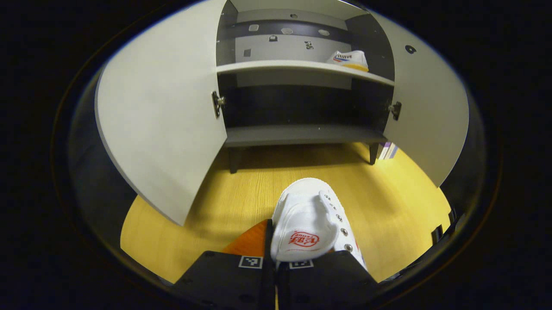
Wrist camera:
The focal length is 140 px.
How far from the camera would you say the wooden floor at (207, 211) is? Answer: 0.288 m
How far is it from the white shelf at (276, 66) over to the shoe cabinet at (302, 66)? Answer: 0.052 m
I want the depth gap: how far behind the shoe cabinet at (302, 66) is the spot at pixel (267, 93)? Answer: 0.278 m
What's the camera depth reading for the white shelf at (276, 66)? Answer: 0.219 m
Could you estimate how far the spot at pixel (360, 215) is from the camera? Answer: 0.260 m
